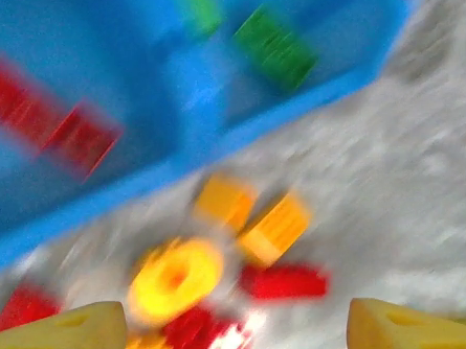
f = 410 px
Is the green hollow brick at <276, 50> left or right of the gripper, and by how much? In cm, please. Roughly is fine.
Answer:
right: 3cm
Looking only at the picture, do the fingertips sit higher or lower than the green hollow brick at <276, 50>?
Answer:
lower
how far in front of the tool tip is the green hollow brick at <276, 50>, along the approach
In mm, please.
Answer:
259mm
